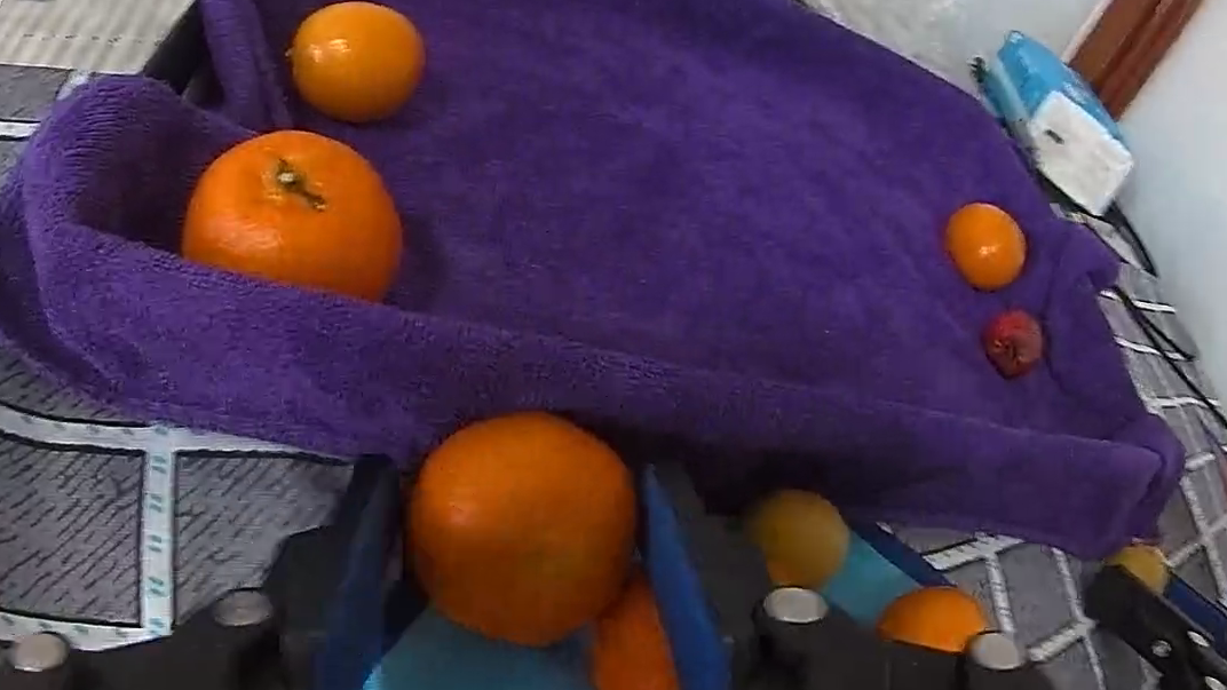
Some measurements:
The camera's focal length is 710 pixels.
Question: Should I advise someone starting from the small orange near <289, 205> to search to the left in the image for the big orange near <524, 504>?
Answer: no

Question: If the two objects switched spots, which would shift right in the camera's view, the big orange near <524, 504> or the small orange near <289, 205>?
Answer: the small orange

